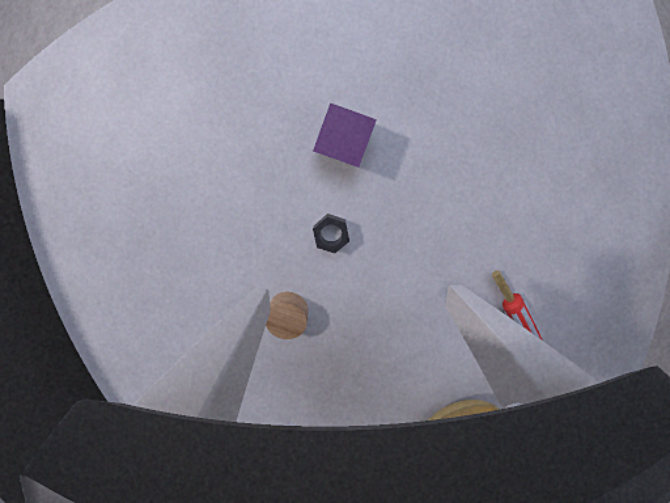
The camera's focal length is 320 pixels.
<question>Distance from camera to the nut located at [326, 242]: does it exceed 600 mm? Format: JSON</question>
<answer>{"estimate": false}</answer>
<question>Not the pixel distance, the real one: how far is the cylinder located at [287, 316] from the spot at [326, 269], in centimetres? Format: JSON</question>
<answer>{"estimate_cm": 5.1}</answer>
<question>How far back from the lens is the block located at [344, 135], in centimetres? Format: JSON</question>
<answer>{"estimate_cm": 19.9}</answer>
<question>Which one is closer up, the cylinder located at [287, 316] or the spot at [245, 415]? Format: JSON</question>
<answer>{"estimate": "cylinder located at [287, 316]"}</answer>
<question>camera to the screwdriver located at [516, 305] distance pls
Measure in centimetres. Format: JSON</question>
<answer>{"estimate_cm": 25.4}</answer>
